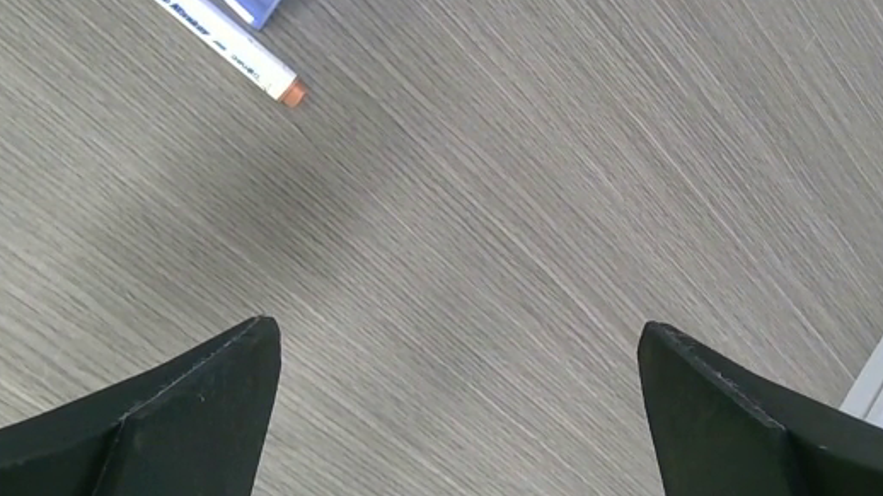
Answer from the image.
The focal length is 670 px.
Determine the left-right offset of the white marker seen at 178,2 from the fingertips. Give it in millimeters. 102 millimetres to the left
